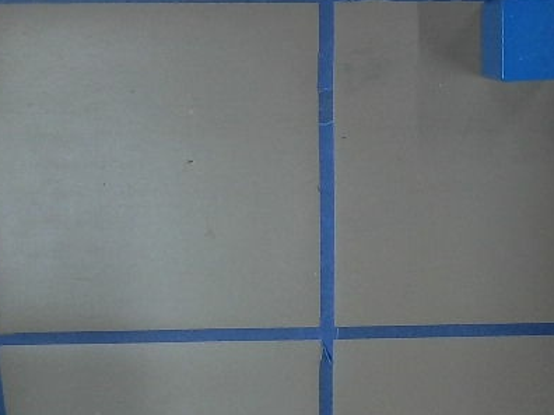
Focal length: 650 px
What's the straight distance from pixel (522, 340) over to pixel (263, 366)?
[A] 12 cm
[B] 55 cm
[C] 20 cm
[D] 33 cm

C

Roughly how far is pixel (140, 134) from pixel (185, 175) in the actual scene?
[A] 7 cm
[B] 19 cm
[C] 4 cm
[D] 11 cm

C

Could you work out the distance between pixel (368, 31) and pixel (347, 140)?
[A] 4 cm
[B] 7 cm
[C] 1 cm
[D] 2 cm

B

Where along the depth axis is pixel (347, 140), counting from the camera?
[A] 28 cm
[B] 45 cm

B

How far does the camera sit from pixel (185, 175)?
[A] 83 cm
[B] 46 cm
[C] 268 cm
[D] 149 cm

B

So how far away from us is pixel (368, 31) in this picture?
[A] 43 cm
[B] 20 cm
[C] 4 cm
[D] 9 cm

A

How far is pixel (263, 366) from where the picture was taken?
[A] 22 cm
[B] 33 cm
[C] 15 cm
[D] 49 cm

D

